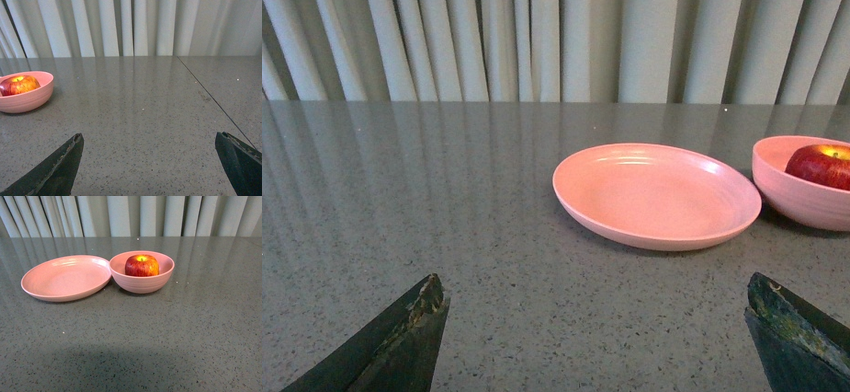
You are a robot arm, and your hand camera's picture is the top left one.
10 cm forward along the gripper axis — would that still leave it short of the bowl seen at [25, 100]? Yep.
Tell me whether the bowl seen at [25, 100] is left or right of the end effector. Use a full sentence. To reach the bowl seen at [25, 100], the hand has to go left.
